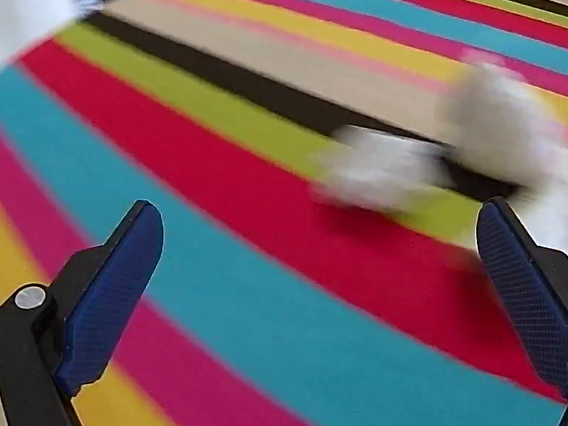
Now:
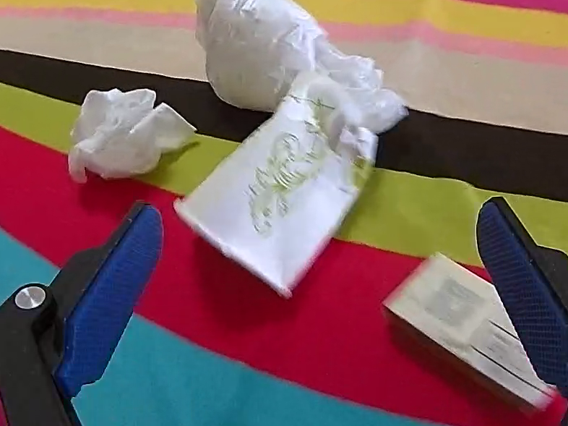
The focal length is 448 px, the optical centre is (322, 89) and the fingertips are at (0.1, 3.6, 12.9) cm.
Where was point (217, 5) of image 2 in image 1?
[482, 86]
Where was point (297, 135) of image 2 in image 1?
[549, 212]
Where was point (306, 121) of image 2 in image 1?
[554, 202]
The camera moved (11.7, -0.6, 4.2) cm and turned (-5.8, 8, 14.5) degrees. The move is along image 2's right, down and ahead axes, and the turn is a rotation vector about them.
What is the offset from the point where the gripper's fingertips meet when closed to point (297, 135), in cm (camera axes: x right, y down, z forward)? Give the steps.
Match in image 1: (549, 212)
Lens distortion: too large to triangulate
Depth ≈ 18.0 cm
Right of the camera = (x - centre x) × depth / focal length = (297 - 322) × 18.0 / 448 = -1.0 cm
Down from the camera = (y - centre y) × depth / focal length = (135 - 89) × 18.0 / 448 = 1.8 cm
From the fingertips = (right, down, depth) - fingertips = (-1.0, 1.8, 18.0) - (0.1, 3.6, 12.9) = (-1.1, -1.8, 5.1) cm
Is that point where the fingertips would close? no
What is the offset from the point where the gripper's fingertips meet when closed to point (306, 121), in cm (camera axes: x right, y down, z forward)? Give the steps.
Match in image 1: (554, 202)
Lens distortion: too large to triangulate
Depth ≈ 18.4 cm
Right of the camera = (x - centre x) × depth / focal length = (306 - 322) × 18.4 / 448 = -0.7 cm
Down from the camera = (y - centre y) × depth / focal length = (121 - 89) × 18.4 / 448 = 1.3 cm
From the fingertips = (right, down, depth) - fingertips = (-0.7, 1.3, 18.4) - (0.1, 3.6, 12.9) = (-0.8, -2.3, 5.5) cm
Is that point where the fingertips would close? no
